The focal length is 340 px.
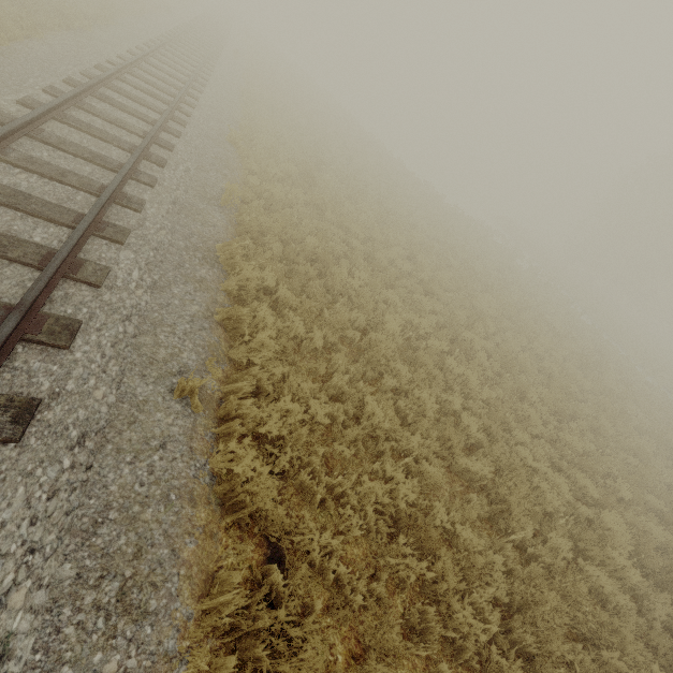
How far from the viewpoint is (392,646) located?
138 inches

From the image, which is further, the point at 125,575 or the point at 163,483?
the point at 163,483

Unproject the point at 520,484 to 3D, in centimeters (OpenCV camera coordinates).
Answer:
(332, 268, 623)

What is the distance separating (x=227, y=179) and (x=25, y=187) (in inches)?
195

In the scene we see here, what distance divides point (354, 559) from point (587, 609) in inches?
141

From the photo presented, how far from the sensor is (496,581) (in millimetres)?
5211

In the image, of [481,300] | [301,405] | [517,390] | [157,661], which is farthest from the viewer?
[481,300]

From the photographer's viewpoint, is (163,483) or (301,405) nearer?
(163,483)

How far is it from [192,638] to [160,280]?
4.40 meters

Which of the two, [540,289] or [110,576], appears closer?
[110,576]

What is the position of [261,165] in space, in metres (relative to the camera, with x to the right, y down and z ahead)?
(-2.52, -5.74, 11.49)

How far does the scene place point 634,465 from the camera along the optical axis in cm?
1071

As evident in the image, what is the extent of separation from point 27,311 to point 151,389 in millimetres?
1416

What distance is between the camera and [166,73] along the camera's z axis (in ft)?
40.0

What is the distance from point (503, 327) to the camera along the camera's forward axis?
512 inches

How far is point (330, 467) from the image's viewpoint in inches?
205

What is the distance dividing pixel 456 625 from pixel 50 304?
20.2 feet

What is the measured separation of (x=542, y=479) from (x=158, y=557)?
24.5 ft

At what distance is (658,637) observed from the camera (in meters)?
5.64

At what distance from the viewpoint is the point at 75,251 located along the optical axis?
4.52 metres

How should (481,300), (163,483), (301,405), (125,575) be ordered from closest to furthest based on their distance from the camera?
(125,575) → (163,483) → (301,405) → (481,300)
